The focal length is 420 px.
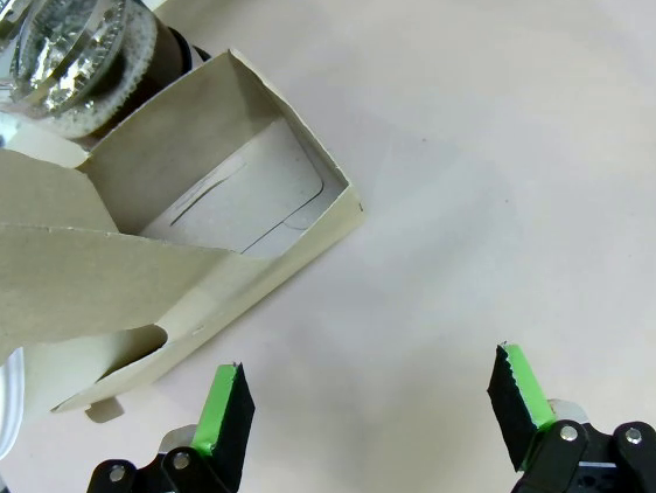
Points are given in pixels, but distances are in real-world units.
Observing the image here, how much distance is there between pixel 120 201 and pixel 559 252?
0.821 ft

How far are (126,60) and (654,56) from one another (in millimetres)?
329

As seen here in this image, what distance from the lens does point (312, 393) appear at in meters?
0.24

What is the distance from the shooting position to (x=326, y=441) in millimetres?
231

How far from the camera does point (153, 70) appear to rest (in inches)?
7.16

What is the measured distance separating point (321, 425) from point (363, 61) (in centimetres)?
22.4

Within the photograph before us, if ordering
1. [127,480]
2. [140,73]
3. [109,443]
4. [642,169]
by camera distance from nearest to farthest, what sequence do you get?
1. [127,480]
2. [140,73]
3. [642,169]
4. [109,443]

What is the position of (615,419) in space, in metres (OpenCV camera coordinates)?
(0.175, 0.105, 0.200)

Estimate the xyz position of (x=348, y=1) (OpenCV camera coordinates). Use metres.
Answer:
(0.012, -0.167, 0.256)

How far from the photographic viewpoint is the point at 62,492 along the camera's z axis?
26.4cm

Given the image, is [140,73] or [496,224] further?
[496,224]

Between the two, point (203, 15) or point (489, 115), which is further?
point (203, 15)

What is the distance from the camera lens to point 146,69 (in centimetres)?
17.5

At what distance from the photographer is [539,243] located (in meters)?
0.22

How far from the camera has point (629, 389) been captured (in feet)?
0.66

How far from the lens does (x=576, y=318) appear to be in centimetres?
21.2

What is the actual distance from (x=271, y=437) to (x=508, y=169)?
21.2 centimetres

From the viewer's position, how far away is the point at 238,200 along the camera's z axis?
0.835ft

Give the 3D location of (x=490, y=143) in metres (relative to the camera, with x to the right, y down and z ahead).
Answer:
(0.095, -0.061, 0.231)

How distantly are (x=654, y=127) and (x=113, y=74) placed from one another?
12.35 inches

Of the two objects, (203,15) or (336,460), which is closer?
(336,460)

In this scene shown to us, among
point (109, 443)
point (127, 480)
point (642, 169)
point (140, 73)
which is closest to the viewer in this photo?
point (127, 480)

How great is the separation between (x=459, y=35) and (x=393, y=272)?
0.16m
